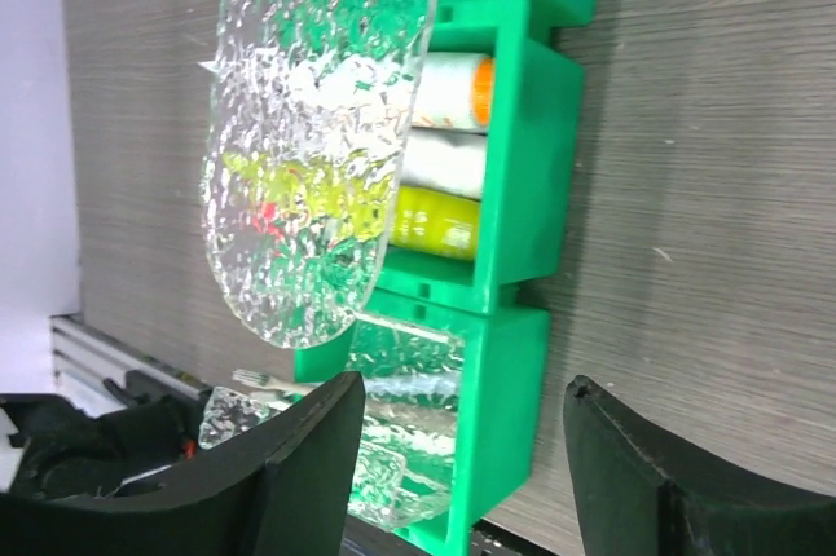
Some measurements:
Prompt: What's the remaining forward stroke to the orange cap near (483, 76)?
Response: 13.9cm

